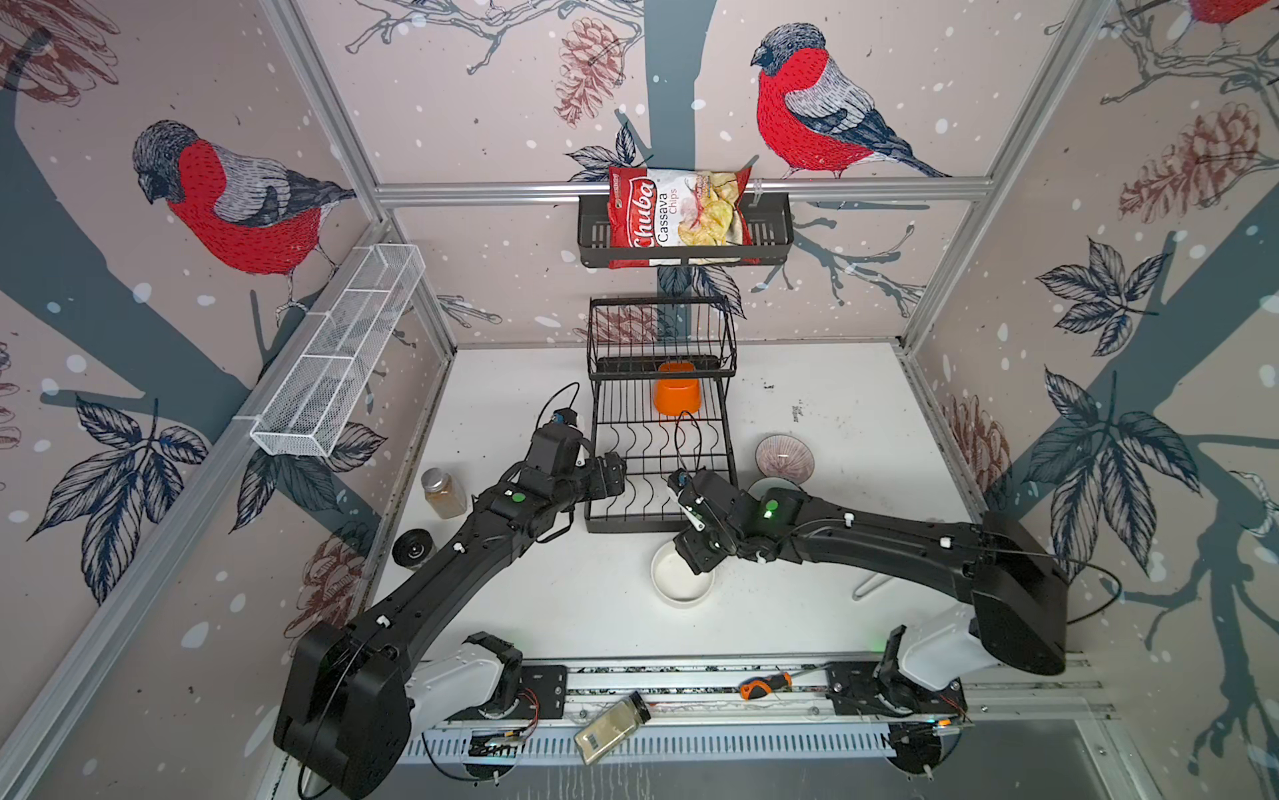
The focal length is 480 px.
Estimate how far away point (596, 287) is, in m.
1.15
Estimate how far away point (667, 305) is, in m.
1.20
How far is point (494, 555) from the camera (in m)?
0.53
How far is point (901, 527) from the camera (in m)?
0.51
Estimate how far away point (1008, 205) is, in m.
0.94
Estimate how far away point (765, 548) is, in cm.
57.1
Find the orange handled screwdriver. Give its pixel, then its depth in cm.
(759, 687), 73.5 cm
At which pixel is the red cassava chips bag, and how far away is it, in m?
(658, 218), 0.888 m
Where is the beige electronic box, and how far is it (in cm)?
(597, 738), 67.6 cm
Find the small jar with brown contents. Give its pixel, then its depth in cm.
(441, 491), 87.2 cm
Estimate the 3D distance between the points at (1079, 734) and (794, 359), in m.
0.82
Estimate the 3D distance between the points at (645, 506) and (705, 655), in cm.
27.0
